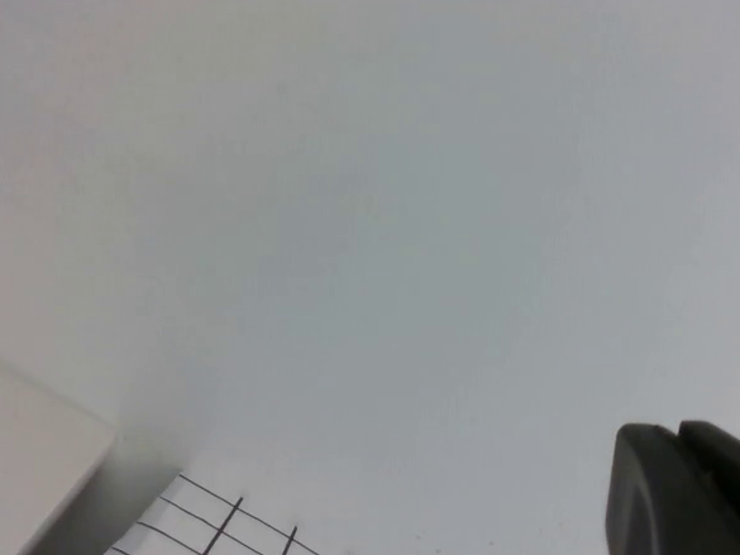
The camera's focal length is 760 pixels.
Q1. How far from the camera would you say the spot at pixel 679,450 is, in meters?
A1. about 0.099 m

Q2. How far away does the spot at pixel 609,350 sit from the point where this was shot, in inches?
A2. about 20.2 in

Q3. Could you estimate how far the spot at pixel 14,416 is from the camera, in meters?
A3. about 0.555 m

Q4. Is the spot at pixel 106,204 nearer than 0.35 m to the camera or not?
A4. no

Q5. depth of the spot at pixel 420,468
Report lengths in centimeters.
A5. about 56.1 cm

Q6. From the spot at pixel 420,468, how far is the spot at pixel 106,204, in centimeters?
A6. about 28.9 cm

